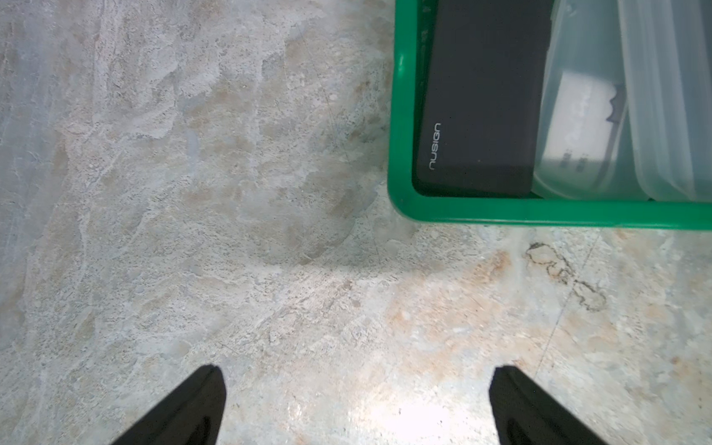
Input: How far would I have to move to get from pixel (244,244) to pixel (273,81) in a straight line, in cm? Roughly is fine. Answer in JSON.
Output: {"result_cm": 12}
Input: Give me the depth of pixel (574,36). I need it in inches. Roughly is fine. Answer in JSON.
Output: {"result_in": 7}
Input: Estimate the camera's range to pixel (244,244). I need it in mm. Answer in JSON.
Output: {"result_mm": 206}
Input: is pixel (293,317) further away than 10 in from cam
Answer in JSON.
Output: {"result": false}
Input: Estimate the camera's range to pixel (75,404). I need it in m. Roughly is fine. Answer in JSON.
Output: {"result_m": 0.21}
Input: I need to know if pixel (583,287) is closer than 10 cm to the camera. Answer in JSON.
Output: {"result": false}
